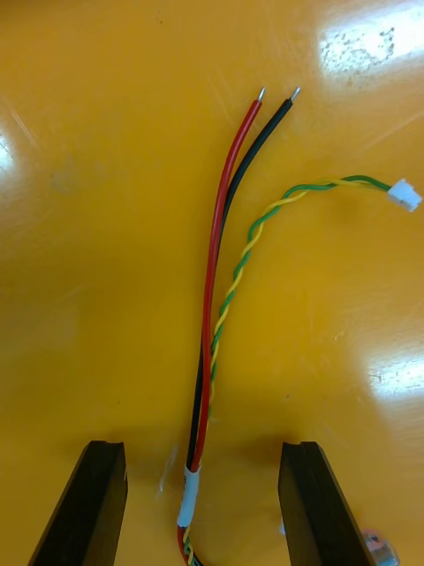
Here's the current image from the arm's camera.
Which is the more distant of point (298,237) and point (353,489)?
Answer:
point (353,489)
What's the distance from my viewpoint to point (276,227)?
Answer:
~0.085 m
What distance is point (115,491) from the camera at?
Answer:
~0.091 m
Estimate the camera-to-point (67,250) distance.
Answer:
~0.087 m
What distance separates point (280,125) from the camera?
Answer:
~0.078 m
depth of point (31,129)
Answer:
~0.078 m
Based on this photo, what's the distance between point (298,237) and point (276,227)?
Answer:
~0.006 m
